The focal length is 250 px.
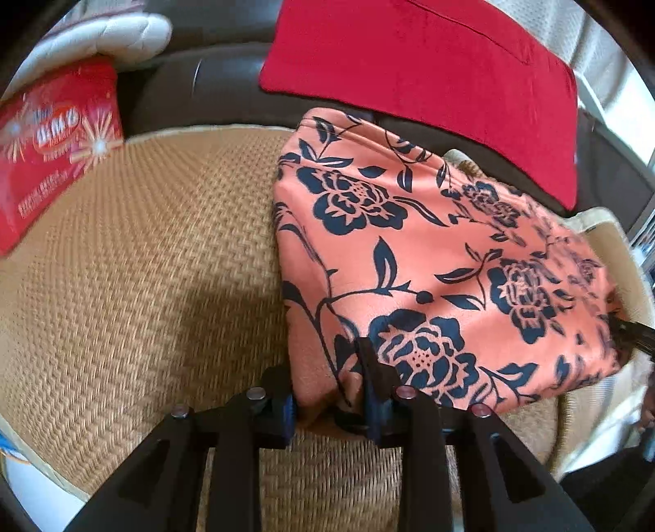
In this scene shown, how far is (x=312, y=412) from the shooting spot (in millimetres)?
91

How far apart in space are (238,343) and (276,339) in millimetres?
24

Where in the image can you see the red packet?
(53,143)

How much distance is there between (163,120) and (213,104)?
0.11m

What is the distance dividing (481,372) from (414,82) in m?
0.49

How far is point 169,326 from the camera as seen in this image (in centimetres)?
14.2

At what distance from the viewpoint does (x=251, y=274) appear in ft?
0.58

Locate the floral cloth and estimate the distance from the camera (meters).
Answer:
(430,262), 0.167 meters

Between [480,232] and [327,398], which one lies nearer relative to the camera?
[327,398]

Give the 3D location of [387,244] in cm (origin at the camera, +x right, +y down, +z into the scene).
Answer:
(4.2, -2.6, 16.9)

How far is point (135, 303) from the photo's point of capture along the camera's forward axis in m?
0.14

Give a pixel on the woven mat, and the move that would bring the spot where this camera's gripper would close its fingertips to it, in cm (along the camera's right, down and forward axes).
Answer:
(135, 254), offset (-16.3, -5.8, 3.8)

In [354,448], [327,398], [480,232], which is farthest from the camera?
[480,232]

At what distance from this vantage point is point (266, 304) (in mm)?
164

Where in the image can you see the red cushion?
[430, 70]

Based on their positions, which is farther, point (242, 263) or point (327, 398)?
point (242, 263)

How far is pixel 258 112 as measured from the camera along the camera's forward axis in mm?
360

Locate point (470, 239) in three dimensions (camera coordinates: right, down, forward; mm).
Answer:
(125, -36, 190)

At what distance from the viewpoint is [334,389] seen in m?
0.09

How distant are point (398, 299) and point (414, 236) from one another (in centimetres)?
6.2

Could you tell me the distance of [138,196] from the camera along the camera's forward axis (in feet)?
0.69
